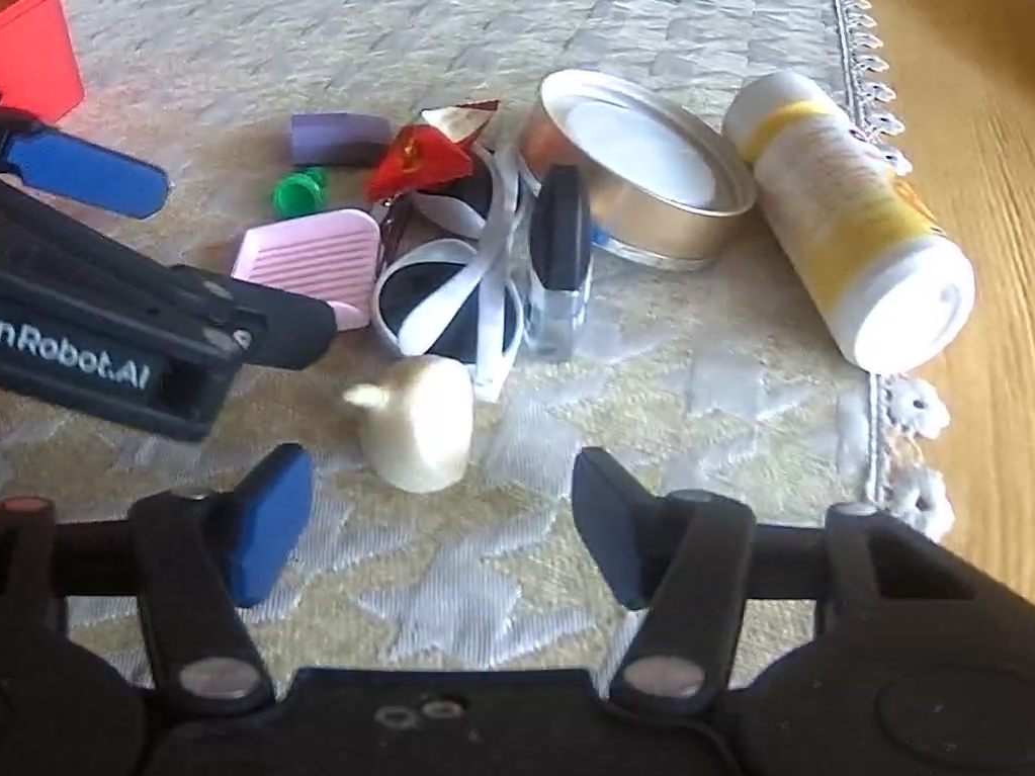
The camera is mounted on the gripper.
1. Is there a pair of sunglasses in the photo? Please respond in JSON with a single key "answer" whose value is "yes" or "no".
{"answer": "yes"}
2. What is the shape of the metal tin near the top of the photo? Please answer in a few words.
A short, round cylinder
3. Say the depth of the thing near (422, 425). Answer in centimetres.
About 16.0 centimetres.
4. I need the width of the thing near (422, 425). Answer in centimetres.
Around 2.7 centimetres, I'd say.
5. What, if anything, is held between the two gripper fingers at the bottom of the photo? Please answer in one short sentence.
The gripper is not holding anything.
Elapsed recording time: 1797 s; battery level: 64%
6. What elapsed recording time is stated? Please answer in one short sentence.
The elapsed recording time is 1797 s.
